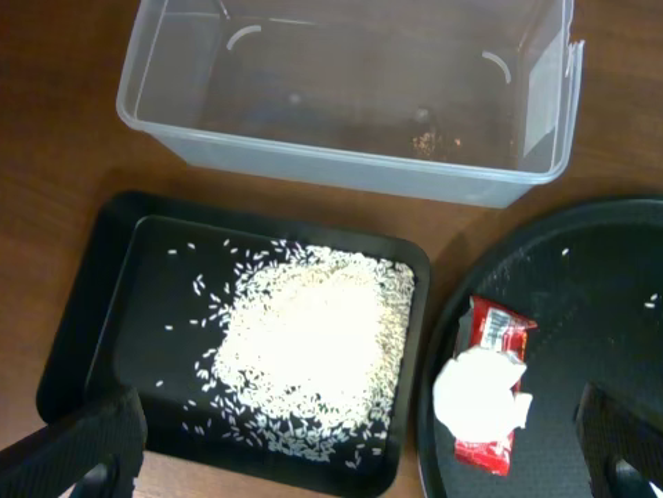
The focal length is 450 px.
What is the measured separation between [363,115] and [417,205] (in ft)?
0.325

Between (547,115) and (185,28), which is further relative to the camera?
(185,28)

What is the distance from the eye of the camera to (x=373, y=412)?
13.82 inches

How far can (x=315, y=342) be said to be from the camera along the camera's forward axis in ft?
1.209

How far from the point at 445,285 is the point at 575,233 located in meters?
0.119

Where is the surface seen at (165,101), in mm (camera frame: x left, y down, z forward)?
(133, -118, 370)

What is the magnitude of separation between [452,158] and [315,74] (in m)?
0.153

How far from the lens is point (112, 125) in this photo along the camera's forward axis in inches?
17.29

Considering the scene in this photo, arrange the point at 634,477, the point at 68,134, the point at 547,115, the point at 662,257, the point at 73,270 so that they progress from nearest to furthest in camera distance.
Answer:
the point at 634,477 < the point at 547,115 < the point at 662,257 < the point at 73,270 < the point at 68,134

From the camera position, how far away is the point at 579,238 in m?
0.363

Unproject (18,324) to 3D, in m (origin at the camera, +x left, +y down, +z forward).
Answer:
(0.267, 0.065, 0.401)

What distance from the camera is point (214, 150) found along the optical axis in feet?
1.131

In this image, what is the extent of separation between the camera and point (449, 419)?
0.312 metres

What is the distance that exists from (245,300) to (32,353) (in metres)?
0.185

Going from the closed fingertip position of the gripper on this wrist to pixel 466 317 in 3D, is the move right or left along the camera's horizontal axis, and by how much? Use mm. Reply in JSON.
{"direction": "right", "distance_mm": 99}

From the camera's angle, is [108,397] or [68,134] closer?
[108,397]

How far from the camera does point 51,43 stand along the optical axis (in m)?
0.470

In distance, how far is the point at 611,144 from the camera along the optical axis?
1.264 feet

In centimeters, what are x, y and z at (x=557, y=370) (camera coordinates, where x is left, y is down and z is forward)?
(-18.0, 9.7, 34.4)

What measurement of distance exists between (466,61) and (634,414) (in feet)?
1.334

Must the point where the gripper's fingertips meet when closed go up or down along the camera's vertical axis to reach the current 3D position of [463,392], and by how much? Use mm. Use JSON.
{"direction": "down", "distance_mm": 70}

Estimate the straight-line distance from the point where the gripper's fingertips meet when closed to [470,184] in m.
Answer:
0.258

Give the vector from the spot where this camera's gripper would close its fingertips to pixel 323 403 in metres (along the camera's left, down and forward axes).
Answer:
(0.012, 0.089, 0.263)

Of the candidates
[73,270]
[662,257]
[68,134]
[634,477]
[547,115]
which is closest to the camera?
[634,477]

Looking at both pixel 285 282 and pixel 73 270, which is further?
pixel 73 270

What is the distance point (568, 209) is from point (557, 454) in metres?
0.193

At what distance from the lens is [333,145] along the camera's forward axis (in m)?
0.409
